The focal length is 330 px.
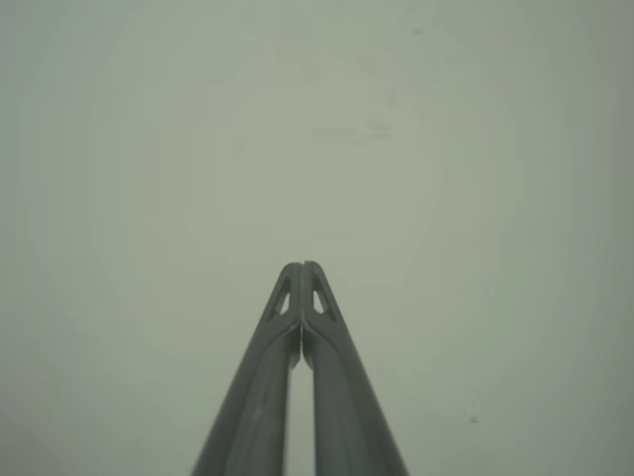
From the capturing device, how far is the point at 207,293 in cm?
40.2

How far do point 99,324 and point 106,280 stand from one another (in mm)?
54

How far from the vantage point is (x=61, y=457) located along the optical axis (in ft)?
1.047

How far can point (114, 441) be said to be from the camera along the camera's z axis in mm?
328

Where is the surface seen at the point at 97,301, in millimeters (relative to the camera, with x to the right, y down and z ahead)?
(-269, 78, 383)

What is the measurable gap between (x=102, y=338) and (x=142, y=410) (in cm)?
9.9

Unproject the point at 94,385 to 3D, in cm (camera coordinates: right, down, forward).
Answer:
(-25.9, 17.1, 35.4)

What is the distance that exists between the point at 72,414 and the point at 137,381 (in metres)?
0.078

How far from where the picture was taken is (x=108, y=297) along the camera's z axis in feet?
1.268

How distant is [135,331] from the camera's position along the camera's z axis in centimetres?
37.7

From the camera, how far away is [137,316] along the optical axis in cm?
38.4

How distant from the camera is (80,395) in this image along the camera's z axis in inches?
13.73

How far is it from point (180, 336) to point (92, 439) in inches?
5.57

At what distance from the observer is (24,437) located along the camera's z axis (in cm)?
33.3

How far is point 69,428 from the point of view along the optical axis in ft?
1.097

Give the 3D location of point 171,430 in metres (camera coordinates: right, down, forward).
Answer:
(-0.163, 0.214, 0.340)

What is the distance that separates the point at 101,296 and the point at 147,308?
0.192ft
